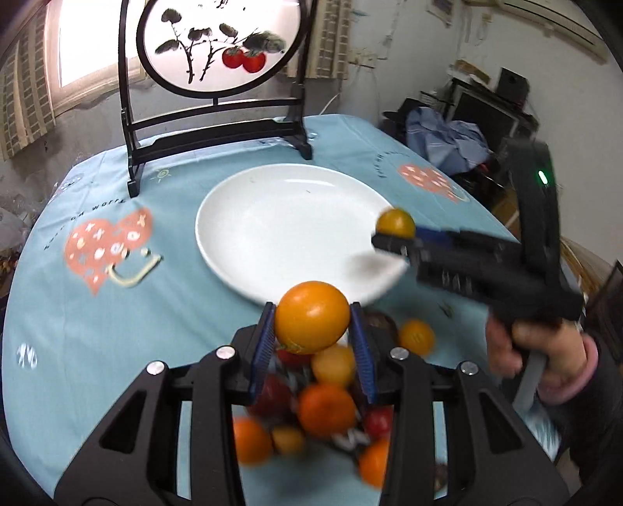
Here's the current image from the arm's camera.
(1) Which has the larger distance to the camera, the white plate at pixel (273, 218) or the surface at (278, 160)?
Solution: the surface at (278, 160)
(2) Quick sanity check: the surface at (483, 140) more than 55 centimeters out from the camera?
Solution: yep
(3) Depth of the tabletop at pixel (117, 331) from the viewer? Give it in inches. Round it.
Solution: 7 inches
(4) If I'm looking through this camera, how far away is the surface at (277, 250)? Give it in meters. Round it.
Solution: 0.27 meters
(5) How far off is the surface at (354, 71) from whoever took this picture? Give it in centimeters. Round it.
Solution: 98 centimeters
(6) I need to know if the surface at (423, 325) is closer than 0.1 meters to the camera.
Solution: nope
